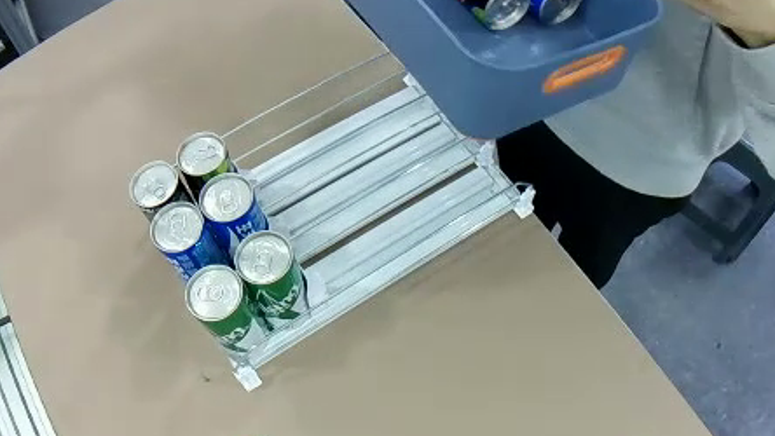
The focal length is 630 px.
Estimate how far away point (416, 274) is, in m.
0.689
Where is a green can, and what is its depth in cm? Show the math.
Location: (267, 265)
Endpoints: (247, 287), (299, 265)
Size in pixels = √((299 − 247)² + (287 − 265)²) = 56 px
True size ≈ 4.9 cm
Distance = focal length × true size / size in pixels = 630 × 4.9 / 56 = 55.1 cm
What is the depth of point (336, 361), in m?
0.649
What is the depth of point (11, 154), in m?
0.724
